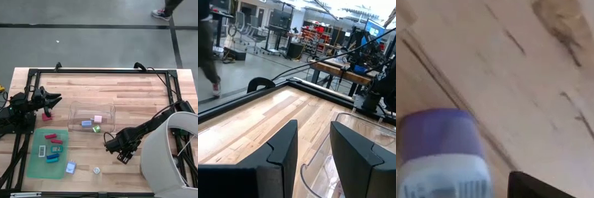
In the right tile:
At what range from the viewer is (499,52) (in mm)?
118

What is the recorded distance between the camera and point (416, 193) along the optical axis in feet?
0.348

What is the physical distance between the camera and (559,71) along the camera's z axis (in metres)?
0.128

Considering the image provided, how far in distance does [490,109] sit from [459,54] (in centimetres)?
2.7

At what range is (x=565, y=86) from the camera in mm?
132

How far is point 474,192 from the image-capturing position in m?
0.110

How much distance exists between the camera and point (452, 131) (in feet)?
0.380

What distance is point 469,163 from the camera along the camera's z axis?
10.8 cm

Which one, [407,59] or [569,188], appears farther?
[569,188]

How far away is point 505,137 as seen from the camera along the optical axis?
13.9 centimetres

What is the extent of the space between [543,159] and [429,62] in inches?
2.72

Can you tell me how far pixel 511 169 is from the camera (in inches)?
5.86

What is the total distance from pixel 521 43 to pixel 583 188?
85mm

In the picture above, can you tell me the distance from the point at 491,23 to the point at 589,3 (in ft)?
0.103

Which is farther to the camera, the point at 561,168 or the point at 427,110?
the point at 561,168

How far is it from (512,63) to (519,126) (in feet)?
0.094

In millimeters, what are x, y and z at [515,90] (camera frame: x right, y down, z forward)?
(7, -3, 127)

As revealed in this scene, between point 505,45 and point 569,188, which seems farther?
point 569,188

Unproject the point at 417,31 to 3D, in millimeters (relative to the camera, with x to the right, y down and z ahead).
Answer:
(-25, -22, 107)

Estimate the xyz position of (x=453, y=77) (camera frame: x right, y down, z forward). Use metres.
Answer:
(-0.015, -0.008, 0.118)
